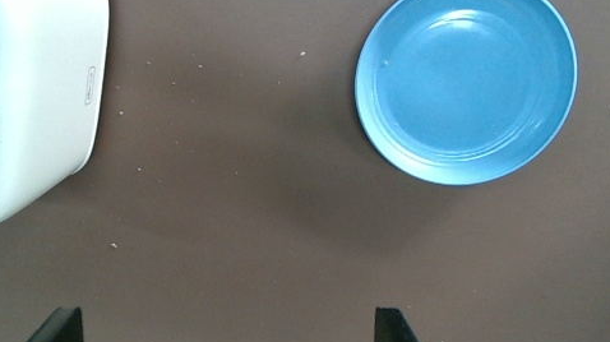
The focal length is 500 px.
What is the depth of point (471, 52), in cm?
46.5
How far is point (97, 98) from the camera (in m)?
0.497
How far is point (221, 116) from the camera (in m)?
0.512
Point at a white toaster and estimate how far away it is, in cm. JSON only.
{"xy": [9, 13], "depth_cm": 33.9}
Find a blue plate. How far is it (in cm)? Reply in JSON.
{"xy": [468, 73], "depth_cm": 47.0}
